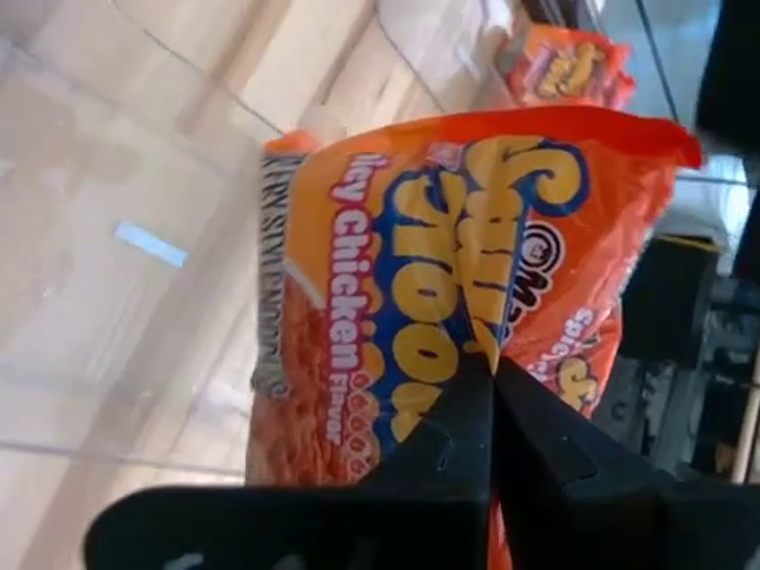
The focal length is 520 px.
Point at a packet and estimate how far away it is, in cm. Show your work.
Location: (559, 62)
Edge pixels: (497, 63), (622, 68)
Span in pixels = sqrt((622 - 497)^2 + (68 - 63)^2) = 125 px
Actual span: about 12.0 cm
Distance = focal length * actual span / span in pixels = 520 * 12.0 / 125 = 49.9 cm
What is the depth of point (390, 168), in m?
0.127
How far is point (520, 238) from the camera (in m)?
0.113
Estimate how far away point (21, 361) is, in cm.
25.7
